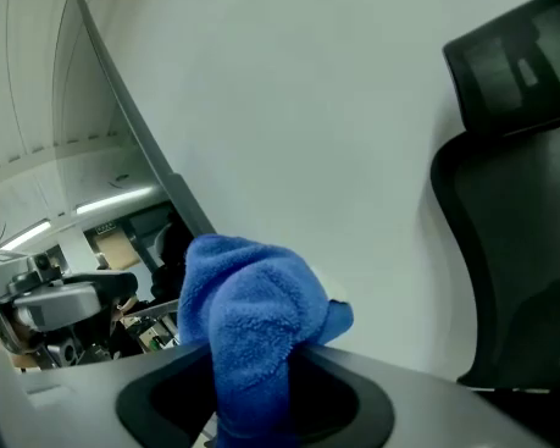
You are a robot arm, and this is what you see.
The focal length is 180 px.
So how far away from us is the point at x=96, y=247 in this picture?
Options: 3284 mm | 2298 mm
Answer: 2298 mm
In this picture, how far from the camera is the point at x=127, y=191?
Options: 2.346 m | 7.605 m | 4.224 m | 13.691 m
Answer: 2.346 m
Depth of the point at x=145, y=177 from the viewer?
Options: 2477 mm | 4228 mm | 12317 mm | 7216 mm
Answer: 2477 mm
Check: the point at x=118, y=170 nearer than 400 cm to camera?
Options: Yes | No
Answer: Yes
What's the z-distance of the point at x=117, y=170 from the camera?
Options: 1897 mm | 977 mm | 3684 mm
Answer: 1897 mm
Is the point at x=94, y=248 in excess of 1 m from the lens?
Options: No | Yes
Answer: Yes
